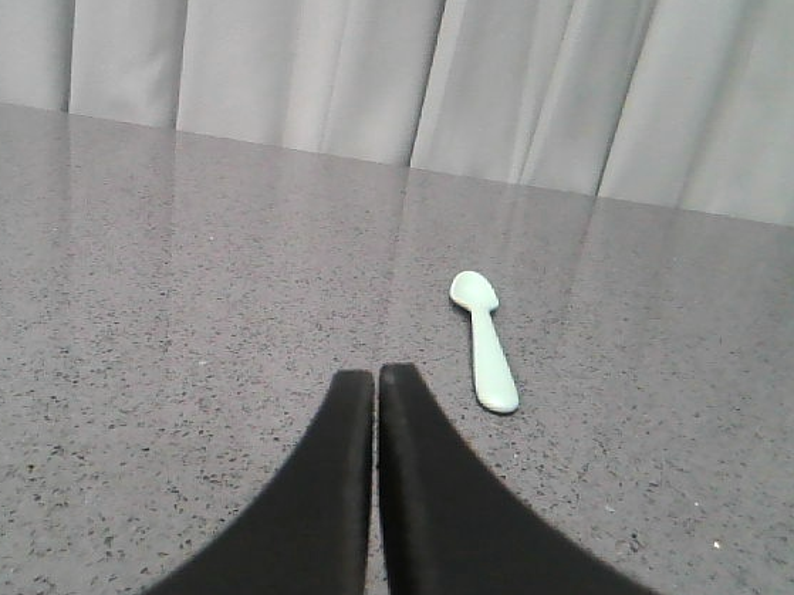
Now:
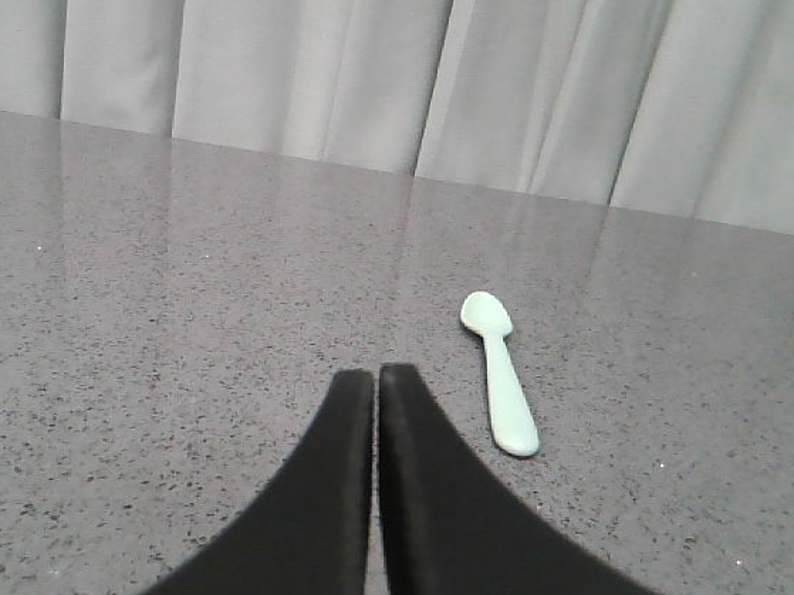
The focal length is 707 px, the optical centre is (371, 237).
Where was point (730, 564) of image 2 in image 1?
[689, 505]
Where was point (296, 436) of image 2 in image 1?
[297, 395]
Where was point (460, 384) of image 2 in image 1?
[448, 352]
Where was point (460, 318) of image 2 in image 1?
[450, 295]
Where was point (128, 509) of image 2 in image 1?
[147, 450]
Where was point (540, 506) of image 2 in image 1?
[517, 454]
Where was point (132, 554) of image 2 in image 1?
[152, 487]
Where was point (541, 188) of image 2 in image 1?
[531, 178]
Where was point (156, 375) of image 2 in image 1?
[168, 341]
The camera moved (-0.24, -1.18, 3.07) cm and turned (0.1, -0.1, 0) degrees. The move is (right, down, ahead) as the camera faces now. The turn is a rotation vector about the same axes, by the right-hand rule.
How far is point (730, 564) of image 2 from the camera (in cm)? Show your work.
Match in image 1: (689, 505)
Lens distortion: small
Without the rotation = (689, 505) rotated by (-0.1, 0.1, 0) degrees = (691, 507)
Parallax in y = 507 - 564 = -57 px
Pixels from centre = 507 - 237 = 270 px
Depth = (focal length × move down - pixels from centre × move ahead) / parallax = (707 × (-1.18) - 270 × 3.07) / (-57) = (-834.26 - 828.9) / (-57) = -1663.16 / (-57) = 29.2 cm
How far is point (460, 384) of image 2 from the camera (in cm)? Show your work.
Match in image 1: (448, 352)
Lens distortion: small
Without the rotation = (448, 352) rotated by (-0.1, 0.1, 0) degrees = (449, 353)
Parallax in y = 353 - 384 = -31 px
Pixels from centre = 353 - 237 = 116 px
Depth = (focal length × move down - pixels from centre × move ahead) / parallax = (707 × (-1.18) - 116 × 3.07) / (-31) = (-834.26 - 356.12) / (-31) = -1190.38 / (-31) = 38.4 cm
